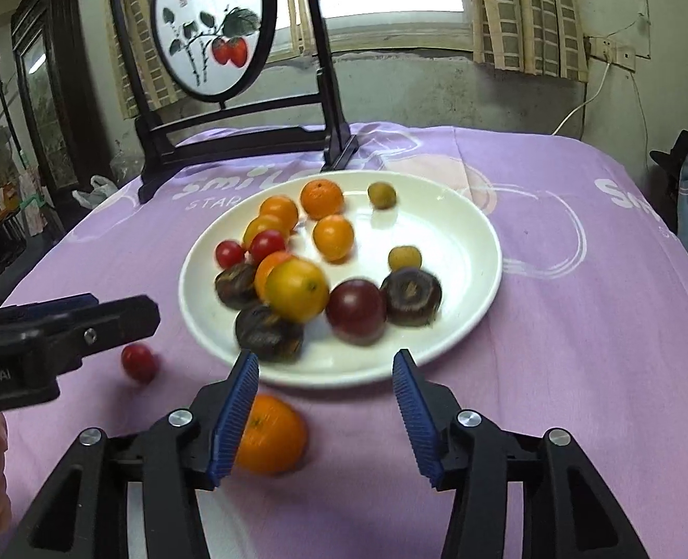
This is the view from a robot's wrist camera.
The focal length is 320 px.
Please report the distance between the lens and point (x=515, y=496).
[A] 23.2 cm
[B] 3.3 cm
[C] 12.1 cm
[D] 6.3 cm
[C]
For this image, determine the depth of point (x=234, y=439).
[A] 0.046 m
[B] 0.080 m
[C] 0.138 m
[B]
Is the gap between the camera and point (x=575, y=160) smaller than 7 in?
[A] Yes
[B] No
[B]
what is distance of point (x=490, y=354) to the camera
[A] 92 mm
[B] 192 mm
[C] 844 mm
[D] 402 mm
[B]
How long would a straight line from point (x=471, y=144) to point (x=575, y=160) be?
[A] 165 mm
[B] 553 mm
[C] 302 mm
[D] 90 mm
[A]
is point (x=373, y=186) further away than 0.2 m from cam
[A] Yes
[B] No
[A]
